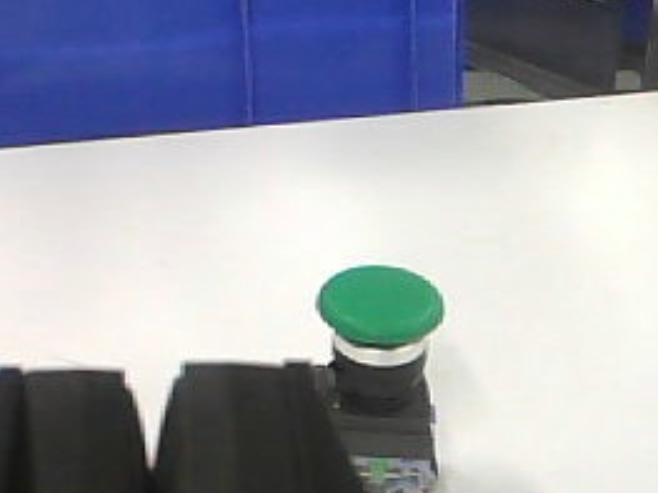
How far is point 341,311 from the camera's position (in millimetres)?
374

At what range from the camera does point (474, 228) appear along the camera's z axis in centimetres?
55.6

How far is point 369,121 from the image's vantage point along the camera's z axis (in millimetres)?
651

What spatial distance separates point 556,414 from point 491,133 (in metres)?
0.23

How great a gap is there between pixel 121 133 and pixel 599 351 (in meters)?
0.33

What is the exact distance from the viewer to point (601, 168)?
607 millimetres

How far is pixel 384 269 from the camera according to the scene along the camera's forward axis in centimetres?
38.9

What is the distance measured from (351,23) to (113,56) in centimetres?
13.8

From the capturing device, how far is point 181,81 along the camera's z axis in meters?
0.70

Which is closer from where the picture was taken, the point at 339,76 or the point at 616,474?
the point at 616,474

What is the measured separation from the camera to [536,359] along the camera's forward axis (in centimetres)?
47.0

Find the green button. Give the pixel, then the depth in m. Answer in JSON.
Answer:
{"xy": [381, 334], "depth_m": 0.367}

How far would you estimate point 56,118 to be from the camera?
27.16 inches

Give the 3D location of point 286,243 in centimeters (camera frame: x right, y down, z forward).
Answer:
(-1.8, -0.1, 54.2)

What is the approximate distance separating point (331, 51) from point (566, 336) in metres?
0.29

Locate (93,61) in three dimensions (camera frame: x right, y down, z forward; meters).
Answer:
(-0.131, -0.104, 0.684)

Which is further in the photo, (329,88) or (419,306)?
(329,88)

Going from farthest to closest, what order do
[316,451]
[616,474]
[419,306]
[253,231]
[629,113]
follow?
1. [629,113]
2. [253,231]
3. [616,474]
4. [419,306]
5. [316,451]
